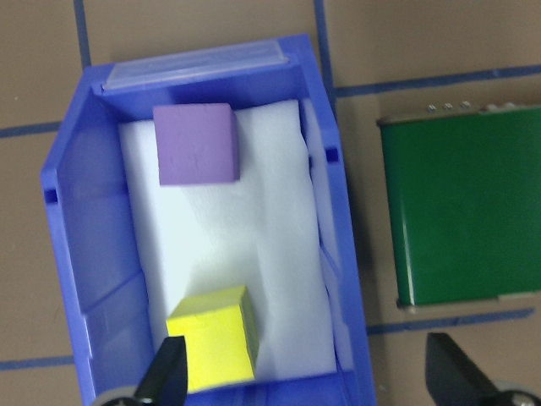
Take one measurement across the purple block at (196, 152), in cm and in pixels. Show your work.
Actual size ≈ 6.3 cm
Endpoints: (193, 104), (199, 184)
Size in the image = √((199 - 193)² + (184 - 104)²) = 80 px
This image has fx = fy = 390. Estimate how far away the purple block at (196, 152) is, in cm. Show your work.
Depth = focal length · actual size / size in the image = 390 · 6.3 / 80 = 30.7 cm
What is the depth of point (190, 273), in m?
0.37
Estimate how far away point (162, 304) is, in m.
0.37
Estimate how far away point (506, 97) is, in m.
0.38
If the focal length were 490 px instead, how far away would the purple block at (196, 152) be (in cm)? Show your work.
Depth = focal length · actual size / size in the image = 490 · 6.3 / 80 = 38.6 cm
